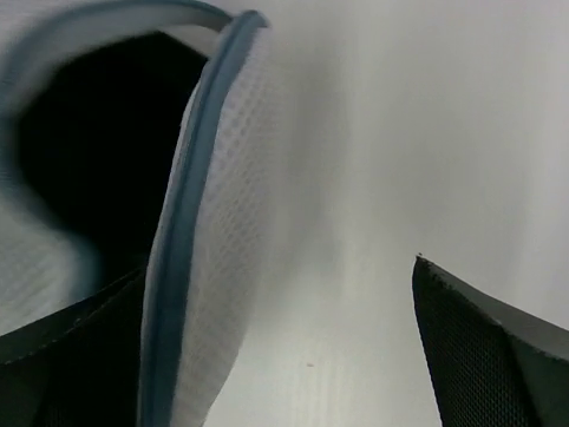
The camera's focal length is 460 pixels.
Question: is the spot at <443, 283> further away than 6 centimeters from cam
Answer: yes

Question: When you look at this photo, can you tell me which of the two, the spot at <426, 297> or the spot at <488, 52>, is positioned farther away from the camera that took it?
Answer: the spot at <488, 52>

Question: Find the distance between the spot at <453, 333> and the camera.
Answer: 11.4 centimeters

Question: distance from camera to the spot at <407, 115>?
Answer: 25.3 centimeters

